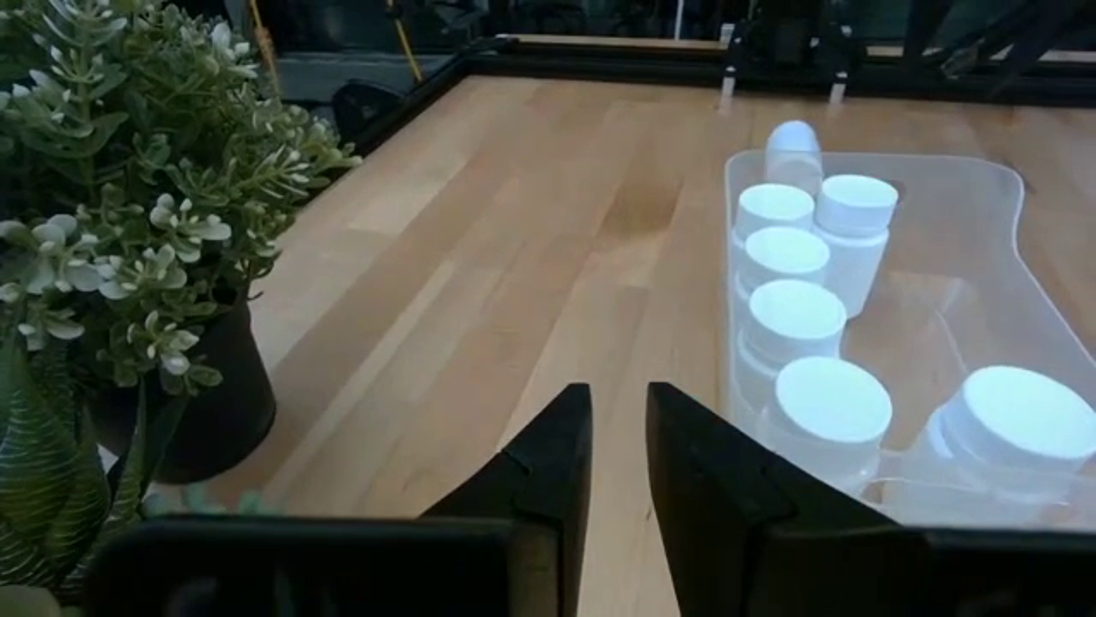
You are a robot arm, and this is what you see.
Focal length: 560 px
Would sliding the cap near [858, 197] a little leftward in the image bring it nearer to the plant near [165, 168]?
yes
With x counting up from the image's left edge, would assigning the cap near [858, 197]'s x to the plant by mistake give an x that is too small or too large?
too large
If the only one of the cap near [858, 197] and the plant left unmoved is the one nearest the lens, is the cap near [858, 197] left unmoved?
no
Would turning the camera left swing it toward or away from the bottle near [1002, 448]?
away from
